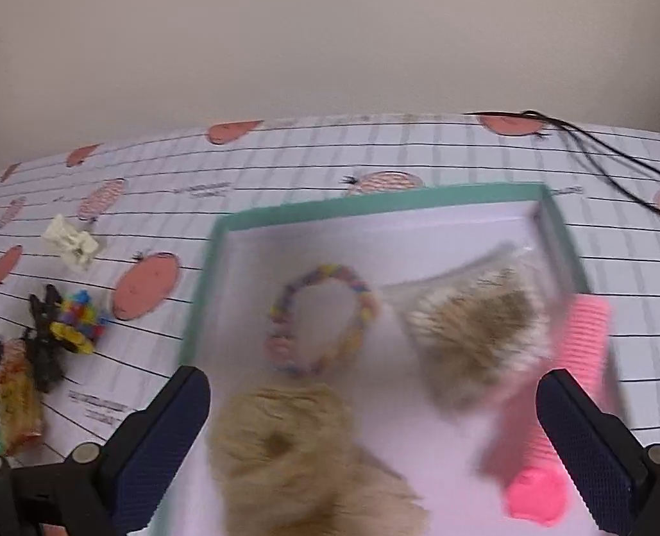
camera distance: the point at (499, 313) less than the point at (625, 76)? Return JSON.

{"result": true}

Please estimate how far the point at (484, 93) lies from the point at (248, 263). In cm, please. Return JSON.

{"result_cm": 30}

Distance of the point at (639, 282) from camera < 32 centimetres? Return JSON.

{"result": true}

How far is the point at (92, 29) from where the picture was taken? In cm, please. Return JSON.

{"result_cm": 41}

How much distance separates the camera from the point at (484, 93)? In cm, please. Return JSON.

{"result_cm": 37}

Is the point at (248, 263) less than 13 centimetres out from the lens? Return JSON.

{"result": false}

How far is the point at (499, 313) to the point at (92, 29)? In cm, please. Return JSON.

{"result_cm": 60}

